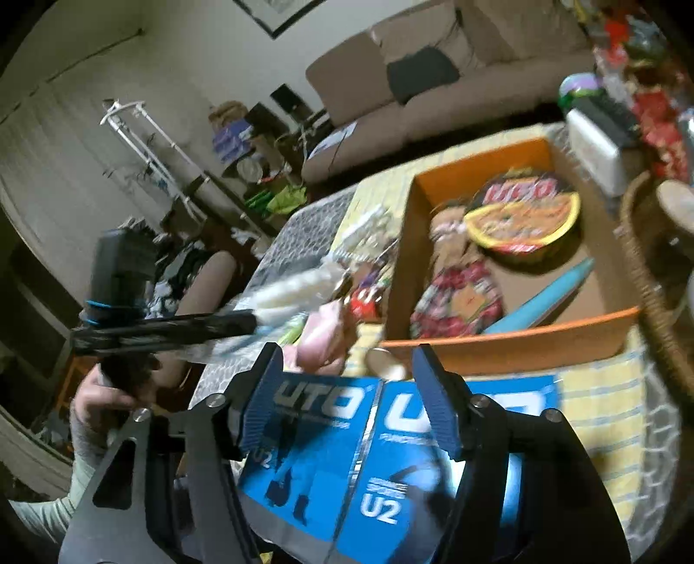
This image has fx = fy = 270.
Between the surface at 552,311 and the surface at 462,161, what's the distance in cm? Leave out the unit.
26.0

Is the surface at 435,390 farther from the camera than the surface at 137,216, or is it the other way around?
surface at 137,216

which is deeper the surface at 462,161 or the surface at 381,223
surface at 381,223

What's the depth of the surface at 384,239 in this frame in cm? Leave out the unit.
48.5

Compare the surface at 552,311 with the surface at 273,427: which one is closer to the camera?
surface at 552,311

